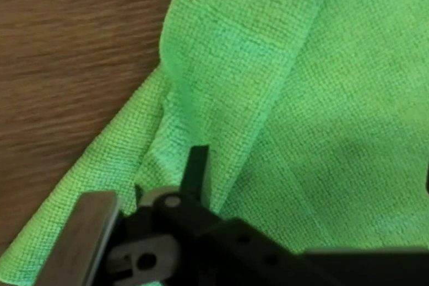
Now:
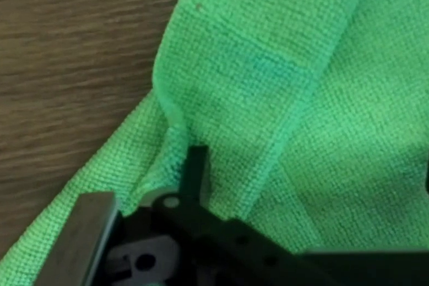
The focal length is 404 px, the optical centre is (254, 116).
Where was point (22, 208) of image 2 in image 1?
[57, 167]
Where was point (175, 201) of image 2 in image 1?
on the gripper
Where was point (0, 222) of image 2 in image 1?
[39, 180]
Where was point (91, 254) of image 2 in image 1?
on the gripper
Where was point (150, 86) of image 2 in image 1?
[158, 63]
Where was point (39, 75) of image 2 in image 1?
[65, 56]
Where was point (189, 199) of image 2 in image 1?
on the gripper
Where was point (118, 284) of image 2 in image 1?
on the gripper
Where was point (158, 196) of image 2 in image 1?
on the gripper
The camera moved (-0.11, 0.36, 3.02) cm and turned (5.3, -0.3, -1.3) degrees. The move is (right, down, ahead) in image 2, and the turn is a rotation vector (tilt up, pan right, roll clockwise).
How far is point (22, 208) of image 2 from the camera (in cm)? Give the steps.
Match in image 1: (57, 167)
Lens distortion: small
Corrected for the turn = (57, 167) rotated by (-5.3, 0.3, 1.3) degrees = (55, 201)
Parallax in x = 55 − 22 = 33 px
Pixels from centre = 55 − 254 = -199 px
Depth = (focal length × move right − pixels from centre × move ahead) ÷ parallax = (404 × (-0.11) − (-199) × 3.02) ÷ 33 = (-44.44 − (-600.98)) ÷ 33 = 556.54 ÷ 33 = 16.9 cm
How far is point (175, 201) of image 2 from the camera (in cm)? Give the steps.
Match in image 1: it moves with the camera, so can't triangulate
Depth ≈ 11.3 cm
